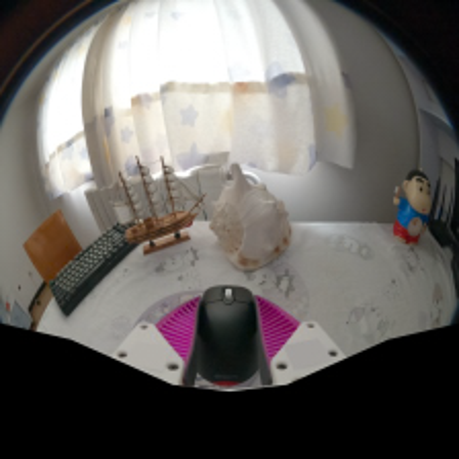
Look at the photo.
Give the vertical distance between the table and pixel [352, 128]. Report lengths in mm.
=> 283
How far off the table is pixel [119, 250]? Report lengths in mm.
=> 28
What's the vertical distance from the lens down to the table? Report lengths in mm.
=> 275
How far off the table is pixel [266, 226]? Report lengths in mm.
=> 88
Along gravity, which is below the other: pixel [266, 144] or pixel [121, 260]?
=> pixel [121, 260]
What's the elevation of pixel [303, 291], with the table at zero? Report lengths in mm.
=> 0
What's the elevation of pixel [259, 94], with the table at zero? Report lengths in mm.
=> 367
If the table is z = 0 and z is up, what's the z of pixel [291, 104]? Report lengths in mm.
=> 328
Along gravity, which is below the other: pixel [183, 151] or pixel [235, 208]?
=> pixel [235, 208]
